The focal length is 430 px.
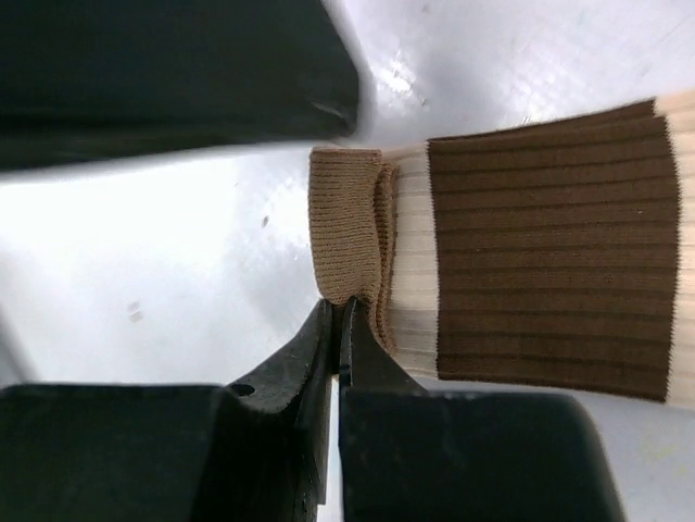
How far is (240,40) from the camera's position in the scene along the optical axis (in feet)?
0.213

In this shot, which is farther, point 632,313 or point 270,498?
point 632,313

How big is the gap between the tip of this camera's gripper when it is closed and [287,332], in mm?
32

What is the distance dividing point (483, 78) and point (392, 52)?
3.5 centimetres

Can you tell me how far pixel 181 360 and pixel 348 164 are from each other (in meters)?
0.121

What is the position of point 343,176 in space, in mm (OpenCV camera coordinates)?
(-4, -26, 138)

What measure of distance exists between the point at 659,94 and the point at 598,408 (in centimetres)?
9.3

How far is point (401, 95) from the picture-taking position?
0.498 ft

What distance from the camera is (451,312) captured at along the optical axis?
0.137 meters

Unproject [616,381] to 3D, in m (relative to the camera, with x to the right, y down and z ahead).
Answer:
(0.073, 0.034, 0.118)

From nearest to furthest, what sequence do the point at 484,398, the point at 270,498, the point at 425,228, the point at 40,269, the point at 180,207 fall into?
the point at 484,398
the point at 270,498
the point at 425,228
the point at 180,207
the point at 40,269

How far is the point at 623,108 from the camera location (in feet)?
0.405

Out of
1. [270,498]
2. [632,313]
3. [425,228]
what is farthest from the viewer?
[425,228]

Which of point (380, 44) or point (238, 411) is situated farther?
point (380, 44)

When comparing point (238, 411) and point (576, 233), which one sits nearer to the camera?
point (238, 411)

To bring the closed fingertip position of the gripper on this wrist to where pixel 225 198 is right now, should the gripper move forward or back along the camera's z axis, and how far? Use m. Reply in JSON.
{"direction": "forward", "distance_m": 0.034}

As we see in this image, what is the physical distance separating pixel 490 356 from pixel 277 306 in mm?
84

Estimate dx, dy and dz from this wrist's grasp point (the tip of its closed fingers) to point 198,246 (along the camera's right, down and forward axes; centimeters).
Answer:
(-6.5, -2.4, 4.0)

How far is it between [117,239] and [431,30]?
17.2cm

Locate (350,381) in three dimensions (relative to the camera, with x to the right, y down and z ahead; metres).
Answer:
(-0.001, 0.023, 0.081)

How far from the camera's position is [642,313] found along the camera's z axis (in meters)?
0.116

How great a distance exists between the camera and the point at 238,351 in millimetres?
180

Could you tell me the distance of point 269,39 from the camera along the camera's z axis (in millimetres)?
68

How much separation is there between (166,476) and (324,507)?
0.069m

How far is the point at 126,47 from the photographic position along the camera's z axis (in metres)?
0.055

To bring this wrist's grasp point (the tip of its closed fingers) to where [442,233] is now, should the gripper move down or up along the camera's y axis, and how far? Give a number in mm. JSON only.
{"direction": "up", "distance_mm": 27}

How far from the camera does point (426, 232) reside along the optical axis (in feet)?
0.466
